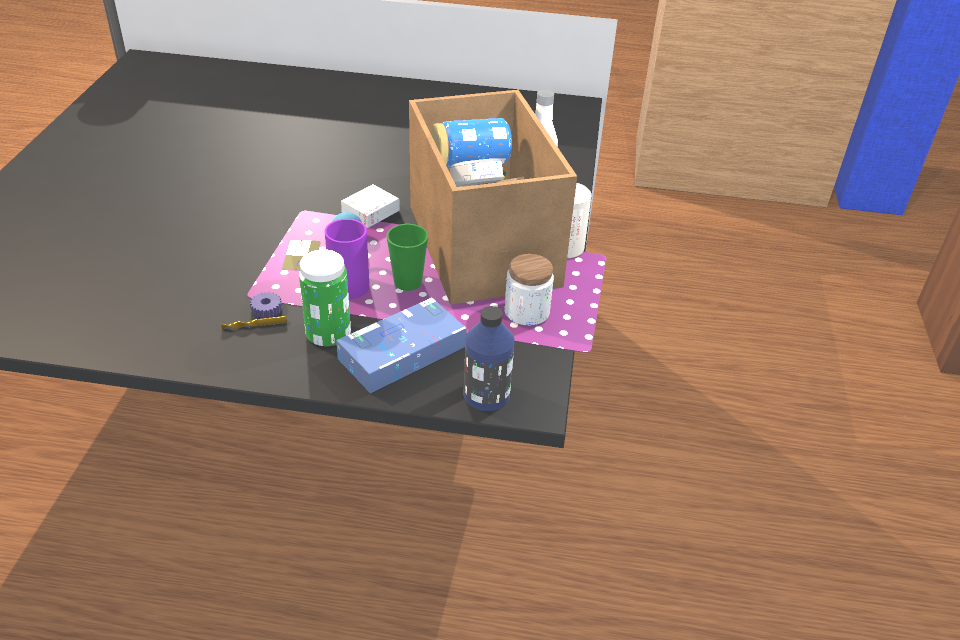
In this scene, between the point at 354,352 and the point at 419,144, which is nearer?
the point at 354,352

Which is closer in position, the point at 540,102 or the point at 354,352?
the point at 354,352

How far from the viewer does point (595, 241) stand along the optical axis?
2739mm

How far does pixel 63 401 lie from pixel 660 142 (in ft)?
6.099

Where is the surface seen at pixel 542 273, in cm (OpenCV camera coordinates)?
(9.8, -7.3, 143.0)

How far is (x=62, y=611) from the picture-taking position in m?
1.744

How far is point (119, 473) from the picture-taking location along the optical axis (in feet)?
6.570

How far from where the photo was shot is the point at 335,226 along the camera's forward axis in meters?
1.492

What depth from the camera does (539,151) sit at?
1.551 m

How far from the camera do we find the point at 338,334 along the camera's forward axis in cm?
141.4

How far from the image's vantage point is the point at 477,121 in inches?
61.92

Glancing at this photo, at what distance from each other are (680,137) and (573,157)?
41.94 inches

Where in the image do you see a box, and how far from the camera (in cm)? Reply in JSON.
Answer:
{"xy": [371, 205], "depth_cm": 168.3}

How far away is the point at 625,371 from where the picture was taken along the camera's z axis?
7.583 ft

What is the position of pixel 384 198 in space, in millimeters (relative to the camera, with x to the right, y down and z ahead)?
(-178, -226, 1702)

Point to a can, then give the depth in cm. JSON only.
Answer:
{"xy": [476, 172], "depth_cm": 146.0}

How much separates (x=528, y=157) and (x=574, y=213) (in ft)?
0.457

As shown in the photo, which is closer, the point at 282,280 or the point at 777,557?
the point at 282,280

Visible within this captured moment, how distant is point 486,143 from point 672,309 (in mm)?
1112
